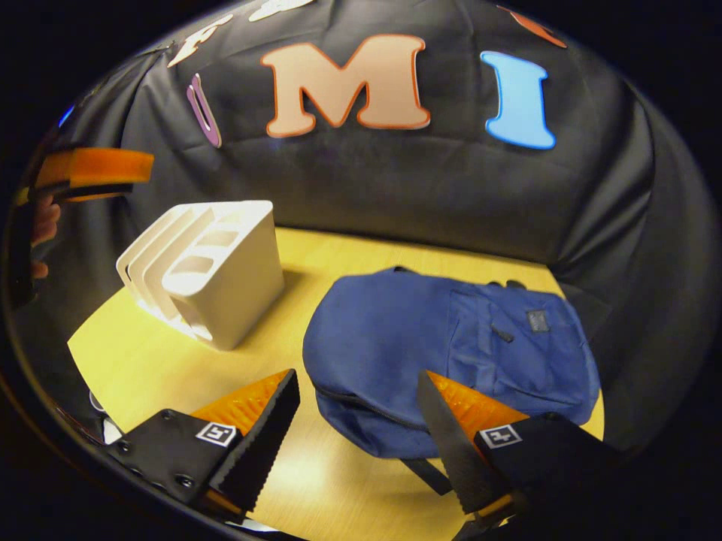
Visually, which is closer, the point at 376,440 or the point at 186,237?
the point at 376,440

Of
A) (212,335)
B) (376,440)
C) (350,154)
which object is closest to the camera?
(376,440)

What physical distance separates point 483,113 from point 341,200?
0.379 meters

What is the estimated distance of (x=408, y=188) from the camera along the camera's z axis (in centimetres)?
46.7

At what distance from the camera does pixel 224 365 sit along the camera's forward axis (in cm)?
29.8

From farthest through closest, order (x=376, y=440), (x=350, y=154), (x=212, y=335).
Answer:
1. (x=350, y=154)
2. (x=212, y=335)
3. (x=376, y=440)

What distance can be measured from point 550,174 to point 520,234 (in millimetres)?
180

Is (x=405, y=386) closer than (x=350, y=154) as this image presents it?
Yes

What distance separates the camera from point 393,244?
1.831 ft

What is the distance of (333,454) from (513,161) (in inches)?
24.06

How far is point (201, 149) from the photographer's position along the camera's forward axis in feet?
1.559

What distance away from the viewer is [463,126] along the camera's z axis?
1.126 feet

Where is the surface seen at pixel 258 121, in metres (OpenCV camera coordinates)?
(-0.230, -0.380, 0.404)

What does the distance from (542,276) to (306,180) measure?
601 mm

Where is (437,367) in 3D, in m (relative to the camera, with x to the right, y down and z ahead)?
(0.082, 0.118, 0.231)

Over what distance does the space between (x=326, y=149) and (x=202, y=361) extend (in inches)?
19.78

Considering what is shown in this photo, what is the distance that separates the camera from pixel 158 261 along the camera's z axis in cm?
31.7

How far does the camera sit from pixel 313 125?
40.1 centimetres

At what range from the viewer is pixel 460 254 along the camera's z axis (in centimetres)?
51.6

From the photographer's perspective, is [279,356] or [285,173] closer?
[279,356]

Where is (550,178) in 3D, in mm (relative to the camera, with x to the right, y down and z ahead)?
(394, -223, 351)

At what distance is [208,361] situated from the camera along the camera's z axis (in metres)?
0.303

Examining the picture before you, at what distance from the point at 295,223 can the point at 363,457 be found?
583 mm
